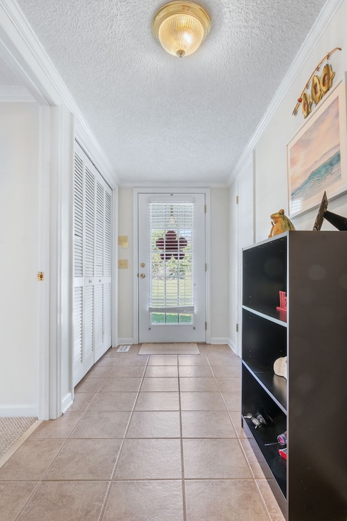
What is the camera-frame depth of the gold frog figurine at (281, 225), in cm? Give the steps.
Opposite edges: (268, 236), (295, 228)
Actual size parallel to the image plane ≈ 14.2 cm
Size in the image = √((295 - 268)² + (236 - 228)²) = 28 px
Focal length ≈ 290 px
Depth = focal length · actual size / size in the image = 290 · 14.2 / 28 = 147.1 cm
